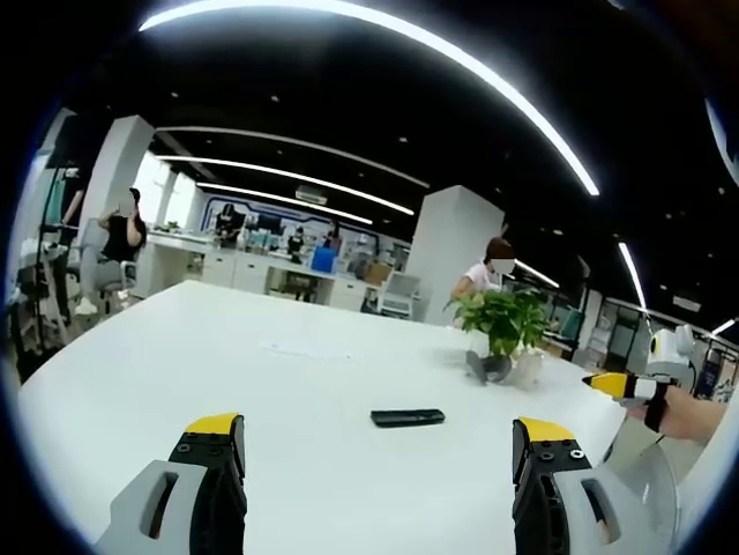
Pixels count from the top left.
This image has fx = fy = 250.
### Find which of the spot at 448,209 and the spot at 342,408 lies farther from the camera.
The spot at 448,209.

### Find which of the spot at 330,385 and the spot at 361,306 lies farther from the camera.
The spot at 361,306.

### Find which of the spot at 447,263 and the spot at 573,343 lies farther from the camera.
The spot at 447,263.

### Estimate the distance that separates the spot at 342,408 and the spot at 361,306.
2.81 m.

